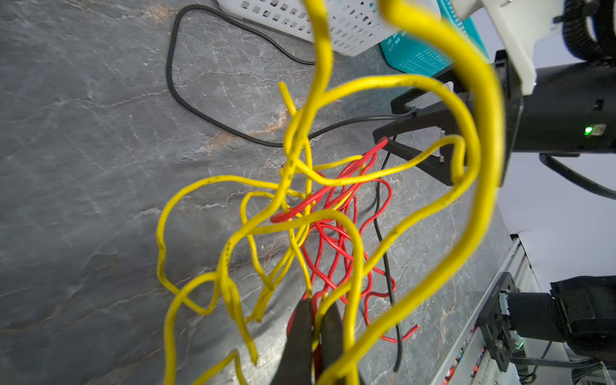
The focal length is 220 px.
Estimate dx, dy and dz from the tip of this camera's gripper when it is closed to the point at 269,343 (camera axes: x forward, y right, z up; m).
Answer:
(0.046, -0.027, -0.043)

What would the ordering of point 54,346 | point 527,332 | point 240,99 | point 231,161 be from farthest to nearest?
point 527,332 > point 240,99 > point 231,161 > point 54,346

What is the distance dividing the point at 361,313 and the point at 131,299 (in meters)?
0.166

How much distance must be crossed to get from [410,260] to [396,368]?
10.4 cm

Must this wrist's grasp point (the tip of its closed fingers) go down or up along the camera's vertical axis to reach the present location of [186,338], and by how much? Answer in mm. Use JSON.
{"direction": "down", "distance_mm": 24}

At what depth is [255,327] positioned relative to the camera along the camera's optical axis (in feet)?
0.454

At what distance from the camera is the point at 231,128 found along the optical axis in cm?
16.9

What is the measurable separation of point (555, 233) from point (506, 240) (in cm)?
14.5

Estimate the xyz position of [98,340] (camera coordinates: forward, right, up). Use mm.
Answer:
(98, -98, -64)

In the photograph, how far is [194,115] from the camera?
0.507 ft

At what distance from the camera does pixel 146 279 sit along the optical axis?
114 mm

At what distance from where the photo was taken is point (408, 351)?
213 mm

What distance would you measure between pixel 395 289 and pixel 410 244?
6.3cm

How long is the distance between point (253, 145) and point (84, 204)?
10.4 cm

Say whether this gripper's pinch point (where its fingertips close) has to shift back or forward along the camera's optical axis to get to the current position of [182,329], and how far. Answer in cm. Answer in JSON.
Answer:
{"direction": "forward", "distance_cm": 2.3}

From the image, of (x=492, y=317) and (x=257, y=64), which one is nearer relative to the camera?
(x=257, y=64)

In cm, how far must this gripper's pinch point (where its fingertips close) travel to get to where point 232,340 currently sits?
6.7

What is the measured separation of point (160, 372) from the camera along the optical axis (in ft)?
0.352

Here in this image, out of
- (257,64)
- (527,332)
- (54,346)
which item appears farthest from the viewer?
(527,332)

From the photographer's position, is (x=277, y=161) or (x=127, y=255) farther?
(x=277, y=161)

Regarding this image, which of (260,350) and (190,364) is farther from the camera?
(260,350)

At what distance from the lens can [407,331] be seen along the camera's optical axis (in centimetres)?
21.9

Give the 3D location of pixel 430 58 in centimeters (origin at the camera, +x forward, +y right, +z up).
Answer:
(37.4, 20.4, 21.1)

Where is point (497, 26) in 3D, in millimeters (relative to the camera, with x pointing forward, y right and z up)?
(139, 120, 99)

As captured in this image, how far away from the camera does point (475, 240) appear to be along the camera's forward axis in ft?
0.141

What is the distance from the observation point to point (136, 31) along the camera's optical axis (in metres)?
0.148

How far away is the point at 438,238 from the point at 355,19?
28.4 cm
